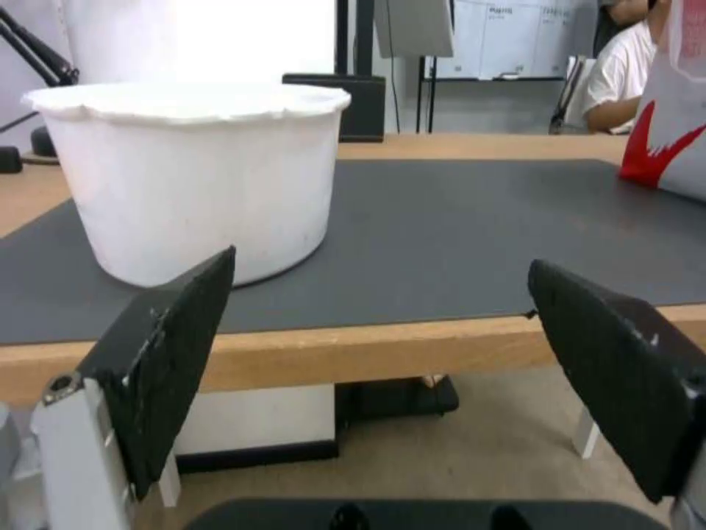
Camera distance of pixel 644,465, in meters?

0.078

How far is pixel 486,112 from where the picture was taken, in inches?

117.9

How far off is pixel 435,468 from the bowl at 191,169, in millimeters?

1092

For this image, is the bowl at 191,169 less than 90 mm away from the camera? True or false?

False

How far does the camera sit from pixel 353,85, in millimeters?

686

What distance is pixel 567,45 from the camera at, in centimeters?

280.2

